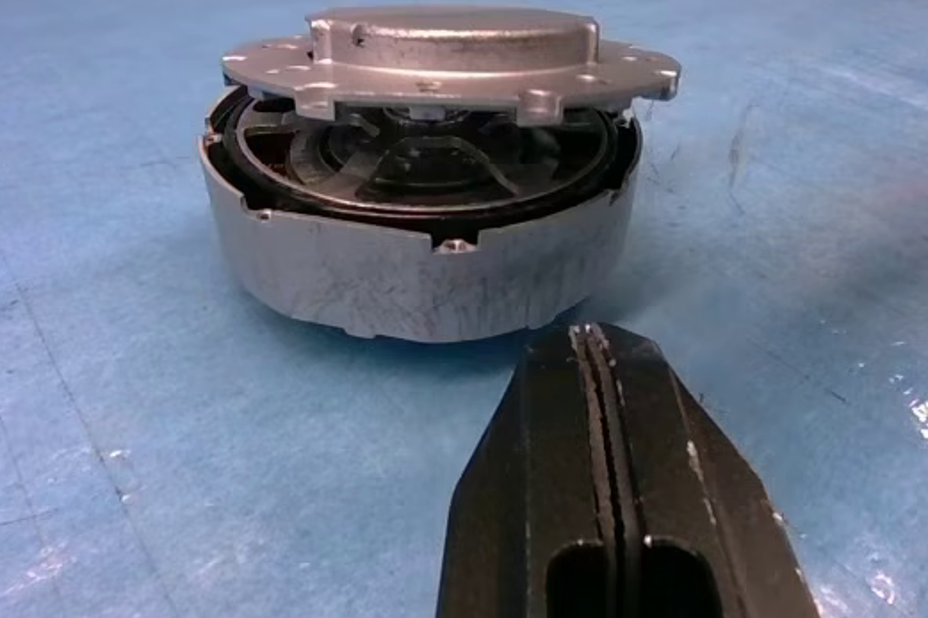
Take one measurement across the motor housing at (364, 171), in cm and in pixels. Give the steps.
True size: about 8.0 cm
Edges: (203, 166), (637, 181)
Apparent size = sqrt((637 - 203)^2 + (181 - 166)^2) = 434 px
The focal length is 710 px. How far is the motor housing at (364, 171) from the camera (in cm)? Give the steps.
Depth = focal length * true size / apparent size = 710 * 8.0 / 434 = 13.1 cm
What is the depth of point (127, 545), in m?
0.110
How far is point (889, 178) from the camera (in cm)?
23.0
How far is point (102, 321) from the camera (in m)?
0.151
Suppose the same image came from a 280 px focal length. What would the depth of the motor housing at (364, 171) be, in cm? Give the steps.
Depth = focal length * true size / apparent size = 280 * 8.0 / 434 = 5.2 cm
